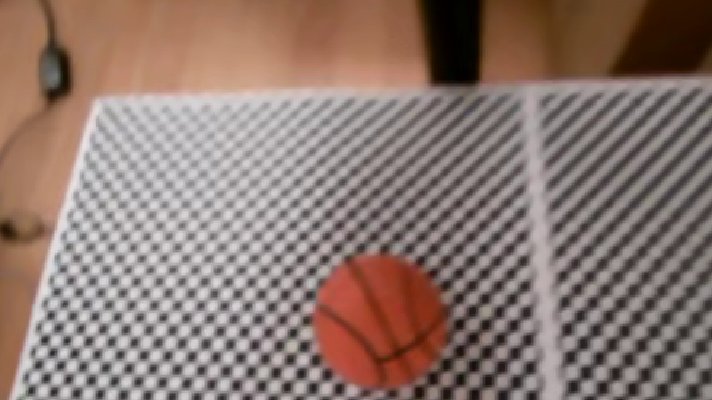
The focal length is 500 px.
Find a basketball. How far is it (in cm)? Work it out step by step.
Position in the image: (380, 320)
Opposite edges: (380, 255), (380, 387)
Size in pixels = 387 - 255 = 132 px
True size ~ 5.8 cm
Depth = focal length * true size / size in pixels = 500 * 5.8 / 132 = 22.0 cm
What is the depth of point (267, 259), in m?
0.26
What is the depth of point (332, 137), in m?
0.28
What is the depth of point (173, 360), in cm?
24.8
